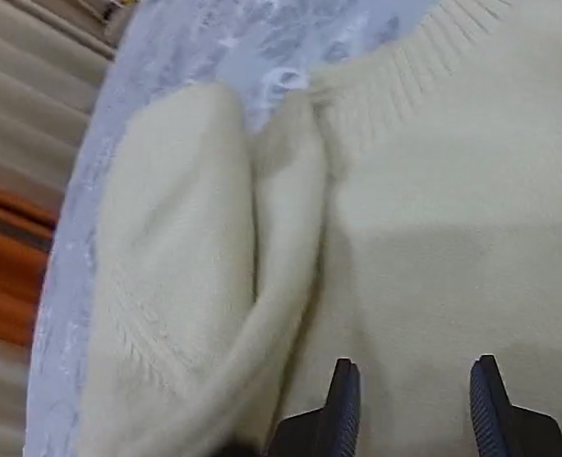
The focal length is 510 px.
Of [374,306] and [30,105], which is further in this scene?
[30,105]

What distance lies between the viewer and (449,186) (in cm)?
18.2

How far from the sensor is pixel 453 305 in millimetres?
162

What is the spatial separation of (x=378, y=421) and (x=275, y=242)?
0.282ft

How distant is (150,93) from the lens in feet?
2.379

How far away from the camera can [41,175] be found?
65.78 inches

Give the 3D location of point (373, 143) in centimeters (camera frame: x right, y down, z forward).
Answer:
(4.1, -3.9, 22.8)

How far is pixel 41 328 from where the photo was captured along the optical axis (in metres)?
0.746

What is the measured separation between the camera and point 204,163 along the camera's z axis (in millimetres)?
245

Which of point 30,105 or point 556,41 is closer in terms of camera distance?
point 556,41

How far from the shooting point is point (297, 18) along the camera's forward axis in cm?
44.1

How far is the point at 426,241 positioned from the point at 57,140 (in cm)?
185.4

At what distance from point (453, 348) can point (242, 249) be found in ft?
0.322

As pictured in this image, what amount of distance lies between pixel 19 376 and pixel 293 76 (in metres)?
1.385

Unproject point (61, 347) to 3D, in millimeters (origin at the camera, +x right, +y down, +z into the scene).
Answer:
(-295, 146, 611)

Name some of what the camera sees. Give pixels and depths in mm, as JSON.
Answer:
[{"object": "cream knitted sweater", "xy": [489, 208], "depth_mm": 166}]

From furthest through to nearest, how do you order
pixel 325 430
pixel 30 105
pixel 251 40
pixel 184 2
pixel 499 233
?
1. pixel 30 105
2. pixel 184 2
3. pixel 251 40
4. pixel 499 233
5. pixel 325 430

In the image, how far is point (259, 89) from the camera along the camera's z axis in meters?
0.430
